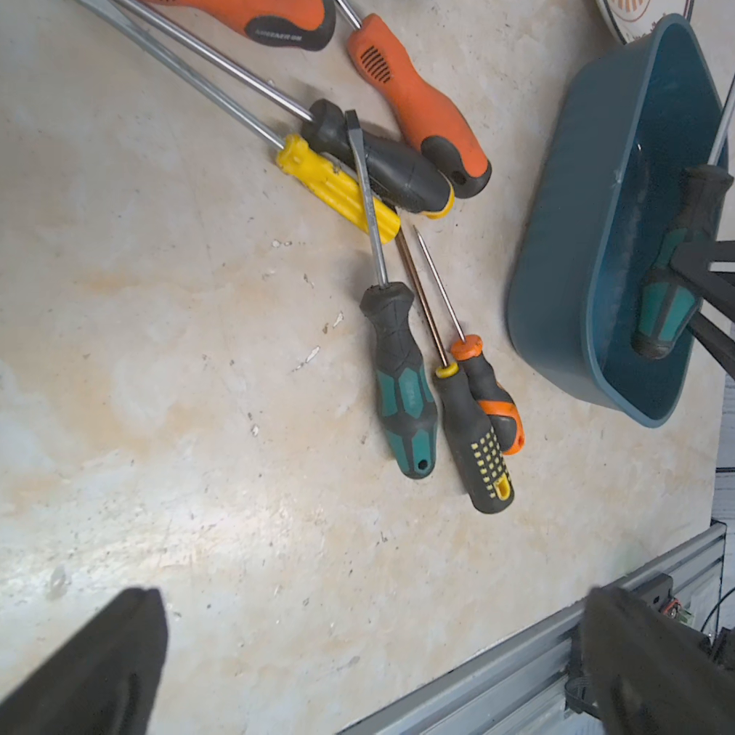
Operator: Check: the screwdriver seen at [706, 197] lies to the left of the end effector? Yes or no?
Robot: no
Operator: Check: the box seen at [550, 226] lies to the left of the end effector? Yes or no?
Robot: no
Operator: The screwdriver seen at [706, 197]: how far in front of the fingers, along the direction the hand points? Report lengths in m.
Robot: approx. 0.226 m
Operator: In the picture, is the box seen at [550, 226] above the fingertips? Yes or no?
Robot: yes
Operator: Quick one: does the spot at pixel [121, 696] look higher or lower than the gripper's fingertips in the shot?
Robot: lower
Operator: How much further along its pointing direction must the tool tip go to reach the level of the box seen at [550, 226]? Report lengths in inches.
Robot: approx. 9.2 in
